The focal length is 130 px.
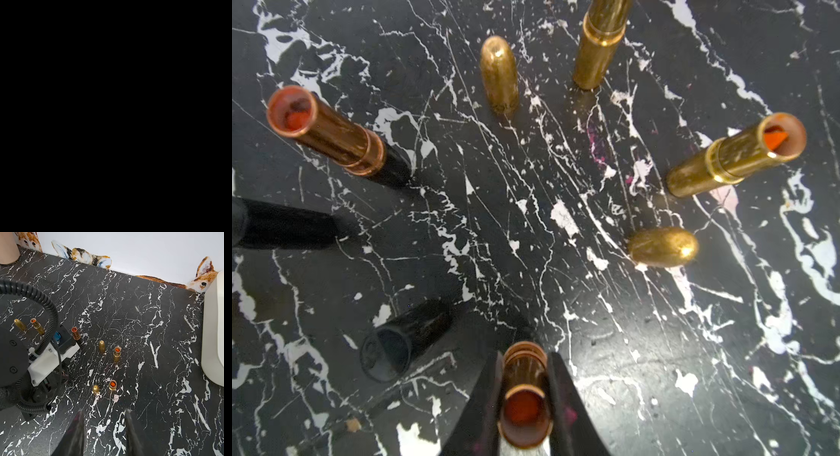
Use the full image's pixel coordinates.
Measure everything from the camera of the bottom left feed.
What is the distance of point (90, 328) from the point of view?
1.347 feet

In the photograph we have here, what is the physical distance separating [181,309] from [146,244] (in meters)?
0.248

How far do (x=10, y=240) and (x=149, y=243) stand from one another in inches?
22.19

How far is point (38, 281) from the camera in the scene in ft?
1.638

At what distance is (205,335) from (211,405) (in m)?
0.174

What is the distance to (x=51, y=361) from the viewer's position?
7.38 inches

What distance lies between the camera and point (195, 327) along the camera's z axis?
0.426 meters

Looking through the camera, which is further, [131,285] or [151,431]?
[131,285]

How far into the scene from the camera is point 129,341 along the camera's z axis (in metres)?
0.395

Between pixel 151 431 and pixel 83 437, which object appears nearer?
pixel 83 437

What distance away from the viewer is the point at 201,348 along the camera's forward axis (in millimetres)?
394

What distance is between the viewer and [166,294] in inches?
19.15

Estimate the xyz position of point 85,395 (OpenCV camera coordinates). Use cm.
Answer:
(-7.0, 12.3, 32.1)

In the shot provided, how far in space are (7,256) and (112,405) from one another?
2.311 ft

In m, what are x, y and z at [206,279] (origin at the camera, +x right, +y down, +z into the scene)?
(0.345, -0.220, 0.482)

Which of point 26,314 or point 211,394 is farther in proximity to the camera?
point 26,314

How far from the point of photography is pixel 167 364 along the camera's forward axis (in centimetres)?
36.8
